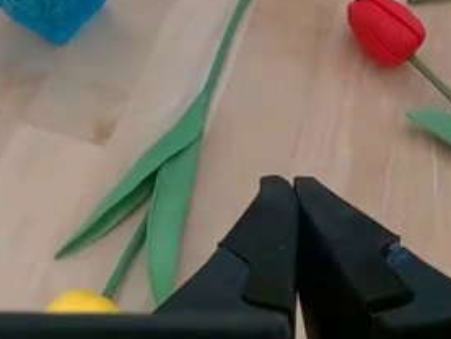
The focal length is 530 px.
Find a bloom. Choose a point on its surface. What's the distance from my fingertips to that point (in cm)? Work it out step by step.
Where the fingertips would meet: pixel (289, 210), depth ≈ 11.0 cm
Bloom: pixel (386, 25), depth ≈ 28.6 cm
Ahead = object depth - fingertip depth = 28.6 - 11.0 = 17.6 cm
Right of the fingertips ≈ 6.9 cm
Down from the fingertips ≈ -6.9 cm
Straight-line distance = √(ahead² + right² + down²) = √(17.6² + 6.9² + (-6.9)²) = 20.1 cm
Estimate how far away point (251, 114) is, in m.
0.28
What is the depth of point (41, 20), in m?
0.27
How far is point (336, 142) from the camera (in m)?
0.28
